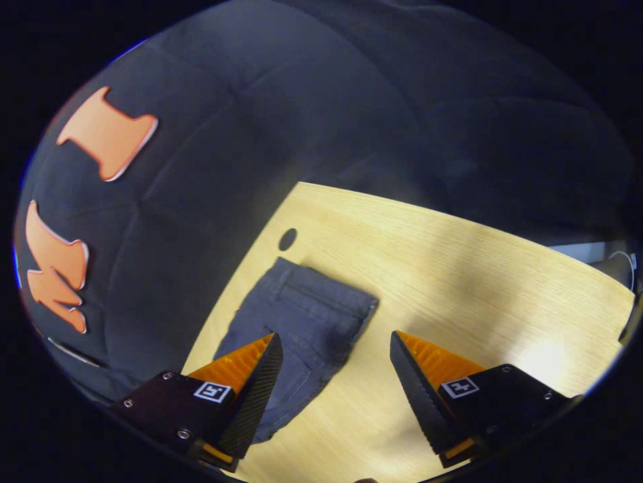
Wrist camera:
Query: Compute the depth of the table at column 469, row 269 in camera coordinates. Measure in metres.
Result: 0.144 m
Query: In three-dimensional space, how far apart are the table at column 469, row 269 and the jeans at column 301, row 322 in metres?
Result: 0.183 m
Query: Is the camera more than 0.1 m away from the jeans at column 301, row 322? Write 1 for yes and 0 for no.
Result: 1
